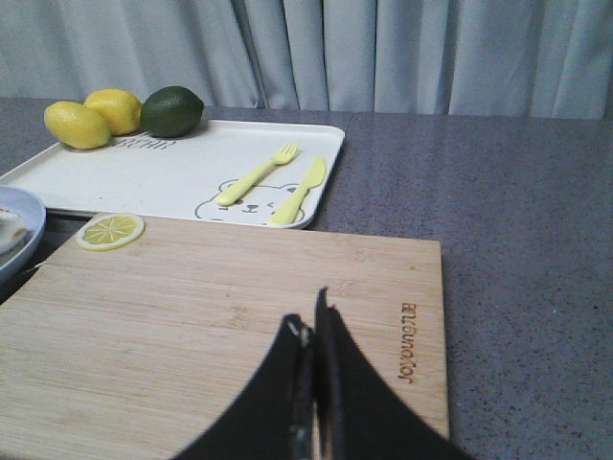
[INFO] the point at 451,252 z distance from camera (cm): 42
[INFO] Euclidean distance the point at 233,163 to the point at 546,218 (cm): 36
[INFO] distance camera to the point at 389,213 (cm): 48
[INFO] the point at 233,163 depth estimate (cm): 59
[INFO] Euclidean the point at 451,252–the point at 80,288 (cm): 31
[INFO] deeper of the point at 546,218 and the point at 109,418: point at 546,218
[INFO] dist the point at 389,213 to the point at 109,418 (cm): 31
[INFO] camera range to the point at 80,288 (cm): 37
